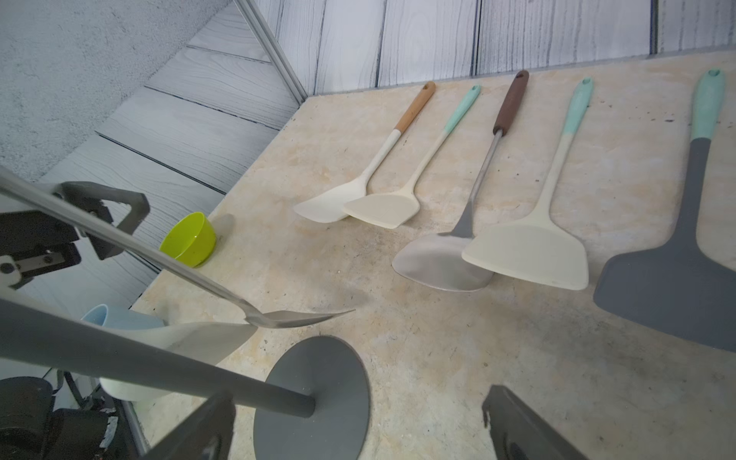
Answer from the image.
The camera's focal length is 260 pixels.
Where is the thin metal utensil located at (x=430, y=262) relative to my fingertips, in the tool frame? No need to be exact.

right 7 cm, then down 5 cm, then forward 17 cm

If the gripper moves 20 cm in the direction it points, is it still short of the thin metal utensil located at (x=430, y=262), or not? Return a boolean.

false

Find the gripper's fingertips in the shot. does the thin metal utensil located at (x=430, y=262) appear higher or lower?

higher

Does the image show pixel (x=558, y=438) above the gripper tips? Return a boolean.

false

